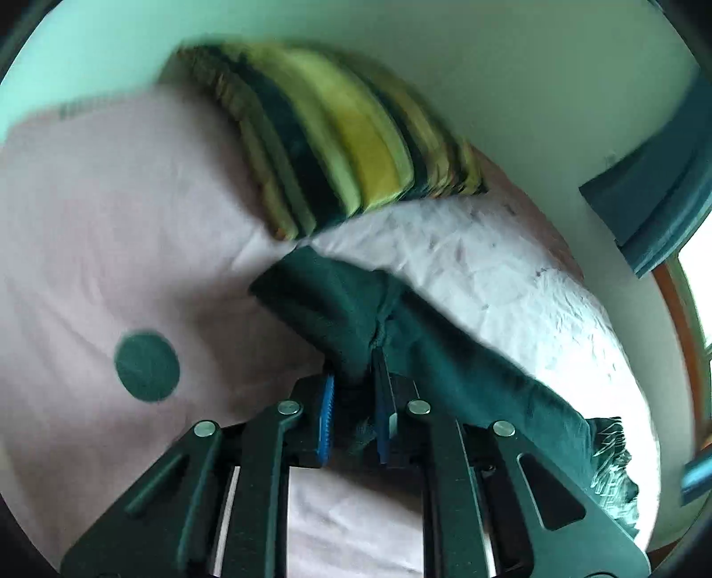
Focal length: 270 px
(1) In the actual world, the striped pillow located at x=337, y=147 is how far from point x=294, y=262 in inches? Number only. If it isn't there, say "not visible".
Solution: 5
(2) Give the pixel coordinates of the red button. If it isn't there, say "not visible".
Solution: not visible
